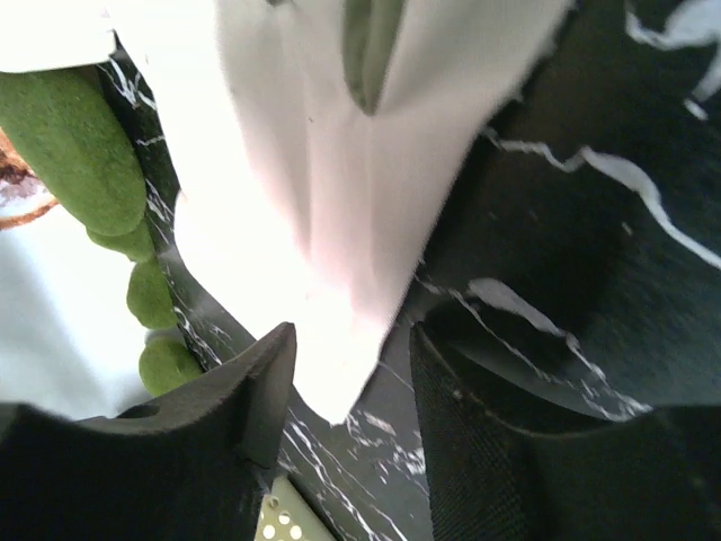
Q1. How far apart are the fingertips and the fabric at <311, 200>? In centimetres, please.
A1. 5

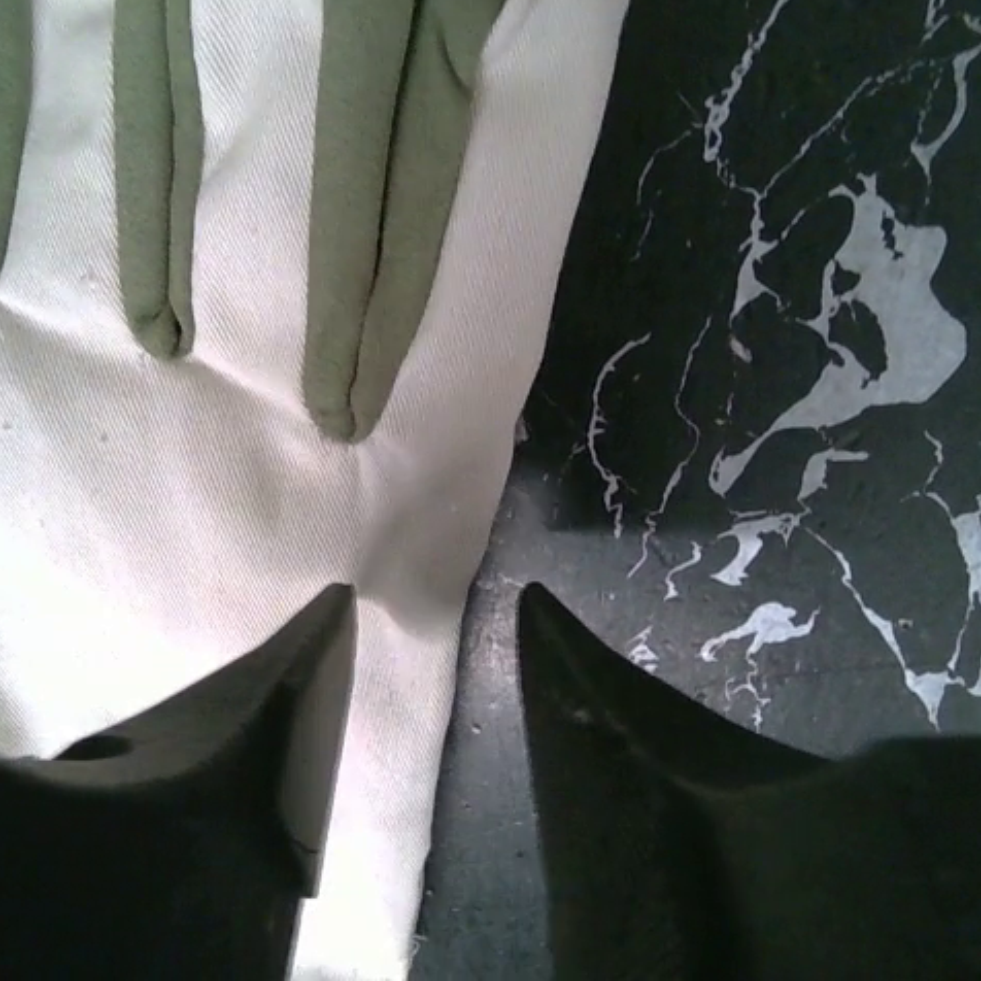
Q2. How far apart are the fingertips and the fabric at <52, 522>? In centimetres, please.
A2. 7

